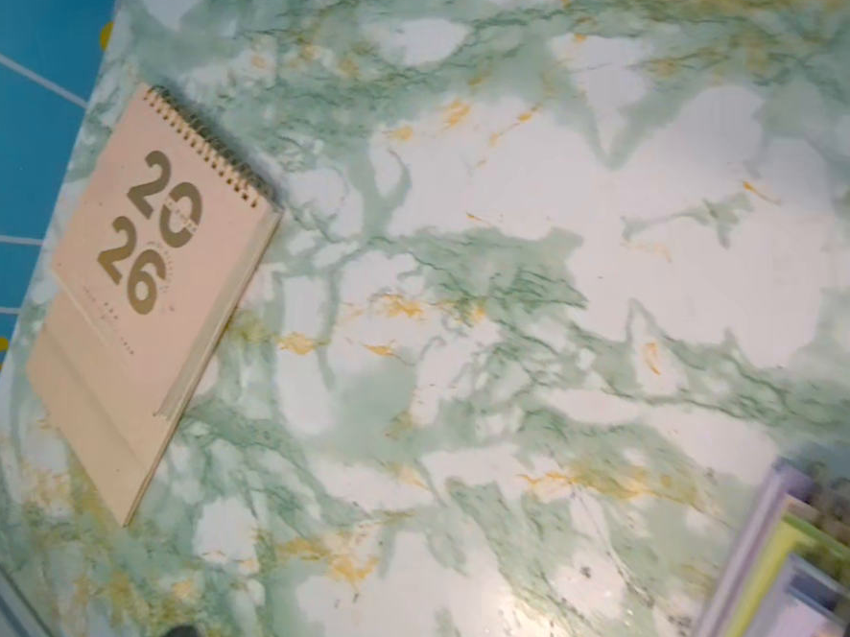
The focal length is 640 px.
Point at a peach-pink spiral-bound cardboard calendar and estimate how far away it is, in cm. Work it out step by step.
Pixel: (155, 257)
Endpoints: (65, 439), (213, 139)
Apparent span = √((213 - 65)² + (439 - 139)²) = 335 px
Actual span ≈ 21.3 cm
Distance = focal length × actual span / apparent span = 640 × 21.3 / 335 = 40.7 cm
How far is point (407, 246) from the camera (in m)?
0.316
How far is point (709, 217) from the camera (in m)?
0.254
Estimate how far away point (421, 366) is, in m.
0.305
